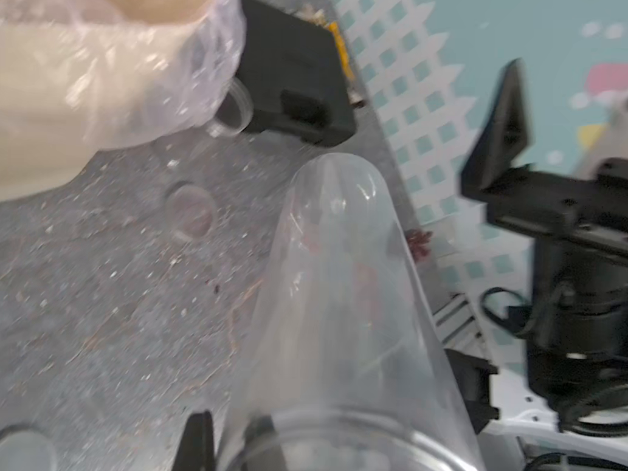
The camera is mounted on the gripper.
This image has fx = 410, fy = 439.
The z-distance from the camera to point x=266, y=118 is fifty-four centimetres.
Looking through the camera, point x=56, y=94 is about sixteen centimetres away.
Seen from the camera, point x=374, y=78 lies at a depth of eighty-nine centimetres.
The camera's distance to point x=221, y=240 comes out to fifty centimetres.
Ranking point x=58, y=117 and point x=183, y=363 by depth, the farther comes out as point x=183, y=363.
